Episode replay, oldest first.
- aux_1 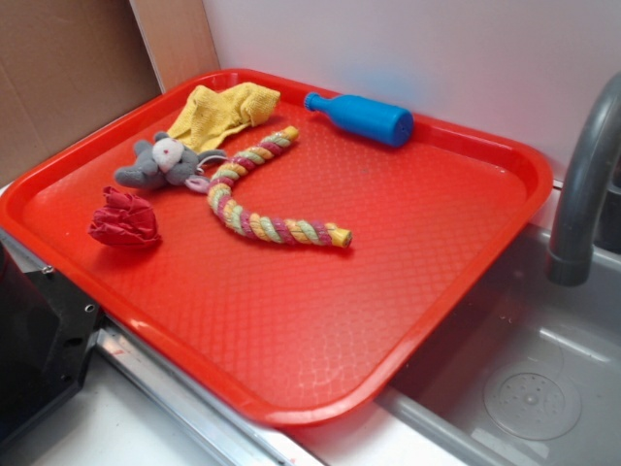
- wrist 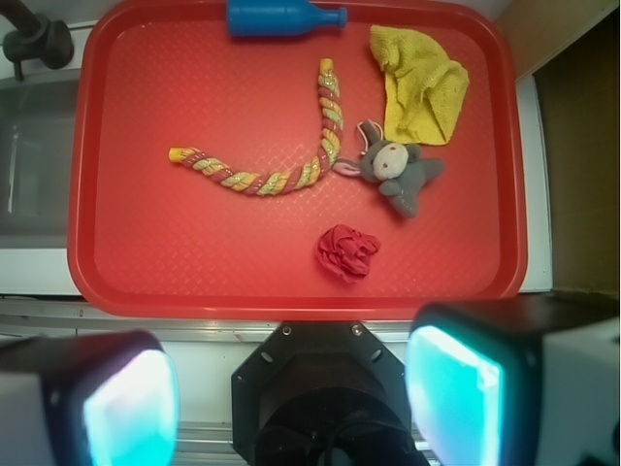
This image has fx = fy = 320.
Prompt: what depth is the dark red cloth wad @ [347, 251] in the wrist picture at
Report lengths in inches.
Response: 9.7in

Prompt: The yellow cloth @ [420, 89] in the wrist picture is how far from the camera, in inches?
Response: 10.1in

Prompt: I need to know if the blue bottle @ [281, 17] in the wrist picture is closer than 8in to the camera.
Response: no

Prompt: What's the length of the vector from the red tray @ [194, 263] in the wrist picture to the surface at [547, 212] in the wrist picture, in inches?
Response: 13.4in

